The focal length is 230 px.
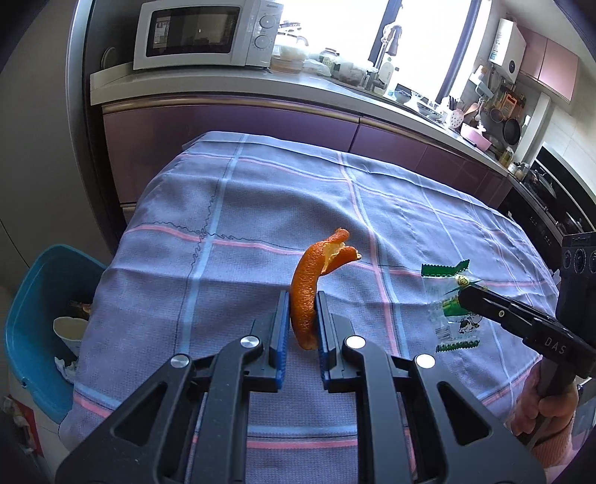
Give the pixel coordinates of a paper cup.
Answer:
(68, 330)

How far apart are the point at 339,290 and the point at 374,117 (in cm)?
62.5

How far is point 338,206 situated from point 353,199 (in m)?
0.051

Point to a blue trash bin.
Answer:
[28, 320]

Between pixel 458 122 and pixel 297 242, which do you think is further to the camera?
pixel 458 122

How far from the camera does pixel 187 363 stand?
0.066 m

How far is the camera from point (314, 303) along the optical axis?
11.7 centimetres

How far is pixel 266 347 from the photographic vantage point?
0.080 meters

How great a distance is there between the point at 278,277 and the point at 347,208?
5.34 inches

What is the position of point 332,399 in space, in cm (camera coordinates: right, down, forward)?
(2.2, 10.7, 12.7)

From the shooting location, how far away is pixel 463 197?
1.410 feet

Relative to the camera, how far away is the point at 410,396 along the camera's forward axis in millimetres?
61

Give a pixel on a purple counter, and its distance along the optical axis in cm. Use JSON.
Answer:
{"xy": [231, 123], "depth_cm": 50.0}

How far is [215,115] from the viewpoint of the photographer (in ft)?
1.541

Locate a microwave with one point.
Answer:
(200, 32)

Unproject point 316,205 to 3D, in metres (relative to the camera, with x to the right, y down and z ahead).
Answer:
(0.016, -0.038, 0.245)

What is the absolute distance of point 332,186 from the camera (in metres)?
0.302

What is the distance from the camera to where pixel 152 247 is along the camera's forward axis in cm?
16.5

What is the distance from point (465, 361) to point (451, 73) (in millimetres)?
1956

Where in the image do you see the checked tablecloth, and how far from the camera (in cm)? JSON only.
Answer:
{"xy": [238, 283], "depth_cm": 16.3}

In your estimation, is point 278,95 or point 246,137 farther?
point 278,95

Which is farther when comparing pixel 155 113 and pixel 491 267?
pixel 155 113
